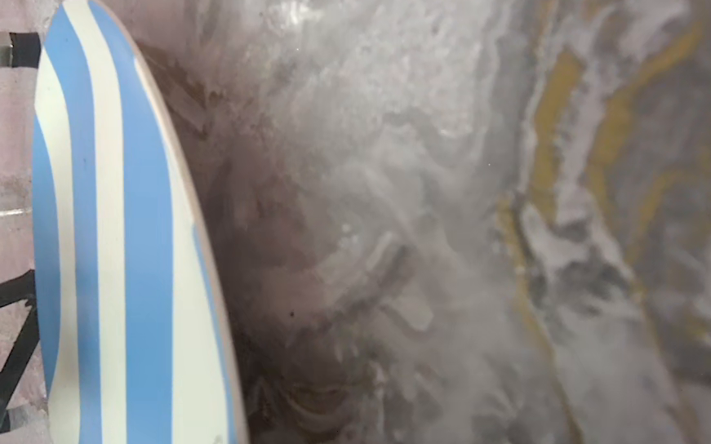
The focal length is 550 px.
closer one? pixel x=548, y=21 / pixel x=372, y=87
Pixel x=548, y=21.
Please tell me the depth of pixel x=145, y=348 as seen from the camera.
13.8 centimetres.
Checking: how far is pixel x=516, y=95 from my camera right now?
7.5 centimetres.
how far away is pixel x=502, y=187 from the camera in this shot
7.8 centimetres.
